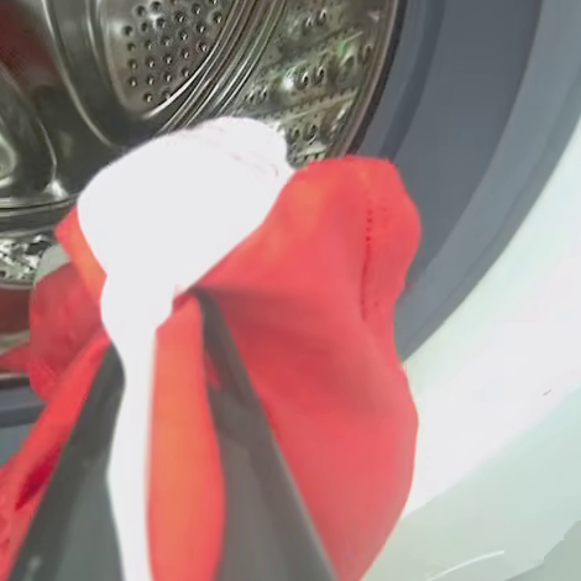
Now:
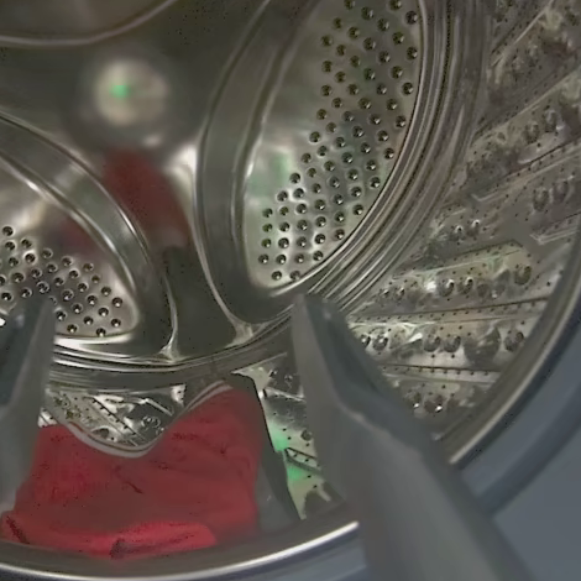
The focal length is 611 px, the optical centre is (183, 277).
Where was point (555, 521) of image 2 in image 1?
hidden
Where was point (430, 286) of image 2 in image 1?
[288, 83]
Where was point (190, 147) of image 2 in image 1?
out of view
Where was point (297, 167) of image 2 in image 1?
out of view
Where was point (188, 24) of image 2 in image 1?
out of view
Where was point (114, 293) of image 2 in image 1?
out of view
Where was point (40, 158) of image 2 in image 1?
out of view
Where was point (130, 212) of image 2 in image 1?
out of view
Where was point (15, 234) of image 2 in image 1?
out of view
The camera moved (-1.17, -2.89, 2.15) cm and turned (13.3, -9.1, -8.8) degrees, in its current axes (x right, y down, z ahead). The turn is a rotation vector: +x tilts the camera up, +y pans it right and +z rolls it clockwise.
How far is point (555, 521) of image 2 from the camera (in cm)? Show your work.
Same point in image 1: hidden, so can't triangulate
Depth by eye ~ 19.7 cm
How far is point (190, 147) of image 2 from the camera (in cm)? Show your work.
Same point in image 1: out of view, so can't triangulate
Depth by eye ~ 49.6 cm
